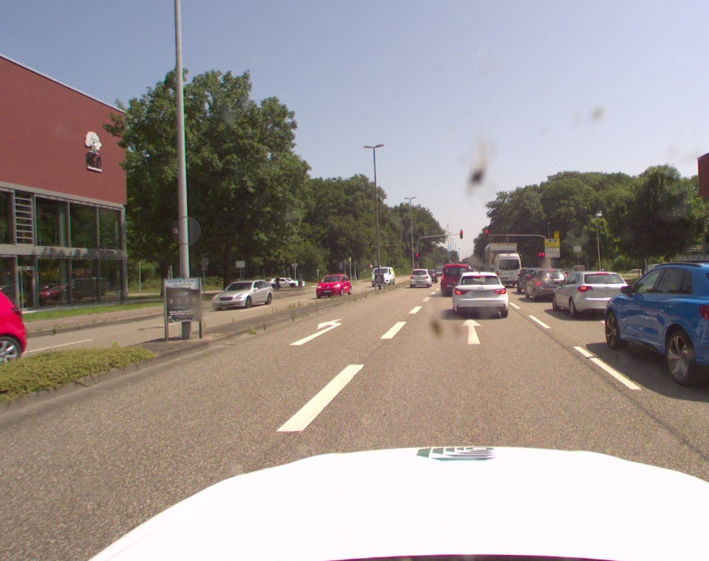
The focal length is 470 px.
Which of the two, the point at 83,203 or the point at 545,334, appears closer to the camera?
the point at 545,334

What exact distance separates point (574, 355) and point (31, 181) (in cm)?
3424

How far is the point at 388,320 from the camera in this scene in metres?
14.2

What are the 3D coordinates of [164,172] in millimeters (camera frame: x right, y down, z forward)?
(-10206, -6041, 29267)

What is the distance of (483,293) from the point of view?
45.1ft

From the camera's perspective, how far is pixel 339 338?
10.8 m

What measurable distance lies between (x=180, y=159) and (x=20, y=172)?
26.2 metres

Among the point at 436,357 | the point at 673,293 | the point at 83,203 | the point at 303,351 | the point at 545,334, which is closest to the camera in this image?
the point at 673,293

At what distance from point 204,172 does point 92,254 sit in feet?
36.3

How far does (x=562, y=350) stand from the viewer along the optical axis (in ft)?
26.5

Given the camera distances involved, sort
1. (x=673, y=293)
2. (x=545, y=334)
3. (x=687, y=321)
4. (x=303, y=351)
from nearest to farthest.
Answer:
(x=687, y=321) → (x=673, y=293) → (x=303, y=351) → (x=545, y=334)

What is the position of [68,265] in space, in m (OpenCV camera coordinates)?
(-17.75, -1.03, 34.91)

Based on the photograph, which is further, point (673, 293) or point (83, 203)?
point (83, 203)

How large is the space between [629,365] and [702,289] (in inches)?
69.8

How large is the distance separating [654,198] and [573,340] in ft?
88.2

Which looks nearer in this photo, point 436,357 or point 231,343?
point 436,357

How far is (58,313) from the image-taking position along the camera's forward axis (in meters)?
10.3

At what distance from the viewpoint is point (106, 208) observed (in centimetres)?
3809

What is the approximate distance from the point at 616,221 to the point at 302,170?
24947 mm

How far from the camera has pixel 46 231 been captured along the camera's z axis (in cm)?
3842

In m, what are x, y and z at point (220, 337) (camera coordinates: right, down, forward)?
(-2.64, 1.17, 10.76)

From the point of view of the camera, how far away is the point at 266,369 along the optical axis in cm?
772

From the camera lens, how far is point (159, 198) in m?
32.5
